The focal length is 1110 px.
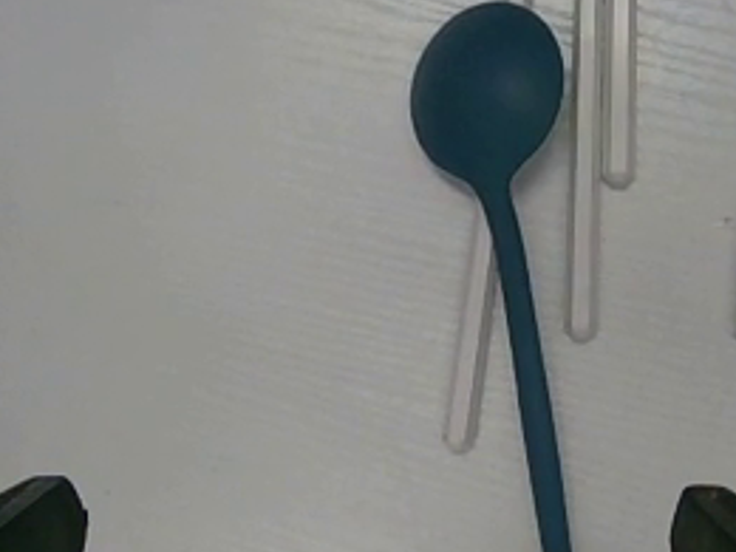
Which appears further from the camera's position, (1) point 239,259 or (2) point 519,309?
(1) point 239,259

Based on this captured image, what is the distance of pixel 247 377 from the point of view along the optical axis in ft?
0.97

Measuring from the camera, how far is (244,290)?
0.29 meters

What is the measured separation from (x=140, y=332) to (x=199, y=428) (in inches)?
1.20

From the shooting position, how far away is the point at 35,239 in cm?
30.8

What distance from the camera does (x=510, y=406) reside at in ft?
0.92

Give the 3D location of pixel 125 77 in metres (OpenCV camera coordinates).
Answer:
(-0.064, -0.052, 0.303)

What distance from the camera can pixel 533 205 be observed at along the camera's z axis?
11.04 inches

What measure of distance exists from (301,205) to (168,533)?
0.315 ft

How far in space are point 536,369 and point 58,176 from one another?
0.456 ft

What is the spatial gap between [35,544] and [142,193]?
178mm

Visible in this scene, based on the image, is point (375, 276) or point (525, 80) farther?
point (375, 276)

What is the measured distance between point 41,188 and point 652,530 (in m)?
0.19

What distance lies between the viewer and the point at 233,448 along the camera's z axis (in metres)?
0.29

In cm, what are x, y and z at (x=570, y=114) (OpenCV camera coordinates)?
(5.1, -4.0, 27.9)

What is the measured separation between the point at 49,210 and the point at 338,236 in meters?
0.08

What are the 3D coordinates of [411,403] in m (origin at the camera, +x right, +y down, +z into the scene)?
(0.012, 0.033, 0.286)

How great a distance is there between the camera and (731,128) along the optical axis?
0.891 feet

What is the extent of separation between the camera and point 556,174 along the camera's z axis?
11.00 inches

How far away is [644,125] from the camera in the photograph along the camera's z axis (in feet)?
0.91
